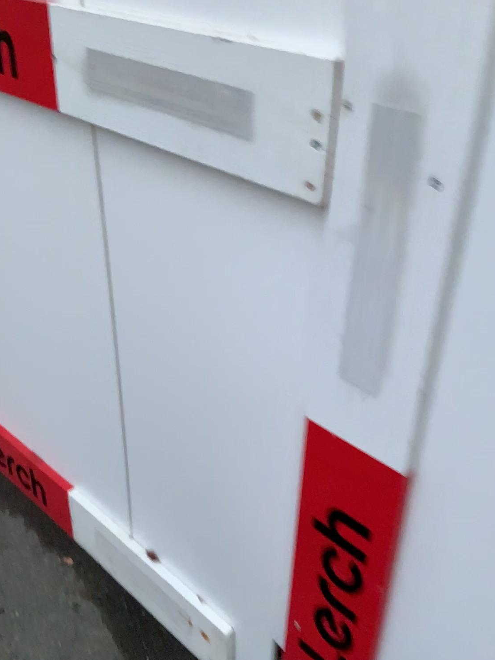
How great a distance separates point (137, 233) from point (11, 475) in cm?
100

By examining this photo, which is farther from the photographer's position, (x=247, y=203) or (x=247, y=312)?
(x=247, y=312)

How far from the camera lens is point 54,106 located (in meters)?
1.03

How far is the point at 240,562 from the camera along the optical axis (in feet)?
3.81

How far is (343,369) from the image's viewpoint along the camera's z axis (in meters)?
0.78

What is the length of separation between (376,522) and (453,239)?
0.37 m

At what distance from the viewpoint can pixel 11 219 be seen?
4.38 feet

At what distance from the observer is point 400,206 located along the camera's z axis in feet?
2.16

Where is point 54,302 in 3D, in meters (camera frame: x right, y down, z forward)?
(-0.36, -0.05, 1.32)

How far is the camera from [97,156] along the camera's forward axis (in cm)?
105

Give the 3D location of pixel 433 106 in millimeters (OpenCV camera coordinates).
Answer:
(162, -194, 612)

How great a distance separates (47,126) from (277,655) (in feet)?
3.05

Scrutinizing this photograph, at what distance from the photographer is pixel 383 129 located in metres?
0.65

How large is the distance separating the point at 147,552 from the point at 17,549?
1.21ft

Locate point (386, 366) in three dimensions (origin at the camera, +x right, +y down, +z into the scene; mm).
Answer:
(146, 38, 743)

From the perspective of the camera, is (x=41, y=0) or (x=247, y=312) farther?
(x=41, y=0)

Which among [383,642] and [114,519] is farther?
[114,519]

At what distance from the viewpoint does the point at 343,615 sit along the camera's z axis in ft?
3.18

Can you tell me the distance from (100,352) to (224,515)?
0.36 meters

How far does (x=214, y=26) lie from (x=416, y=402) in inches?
18.3

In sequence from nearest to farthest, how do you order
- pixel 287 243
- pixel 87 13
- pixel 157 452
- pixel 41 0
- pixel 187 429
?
pixel 287 243
pixel 87 13
pixel 41 0
pixel 187 429
pixel 157 452

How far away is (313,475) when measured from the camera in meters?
0.90

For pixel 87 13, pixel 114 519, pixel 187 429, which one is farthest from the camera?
pixel 114 519
